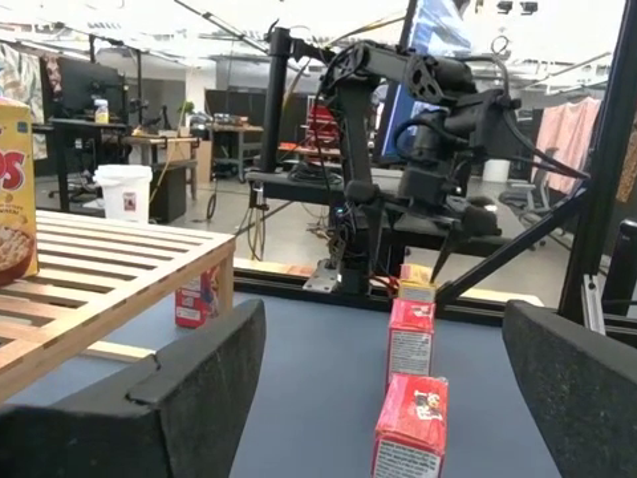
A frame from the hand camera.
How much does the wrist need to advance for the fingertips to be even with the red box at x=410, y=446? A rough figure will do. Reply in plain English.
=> Close to 10 centimeters.
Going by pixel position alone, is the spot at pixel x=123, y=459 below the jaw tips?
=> Yes.
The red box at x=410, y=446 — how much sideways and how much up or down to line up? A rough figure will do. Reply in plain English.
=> The move is 3 centimeters to the right and 14 centimeters down.
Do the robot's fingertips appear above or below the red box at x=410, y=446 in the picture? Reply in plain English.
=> The robot's fingertips appear above the red box at x=410, y=446 in the picture.
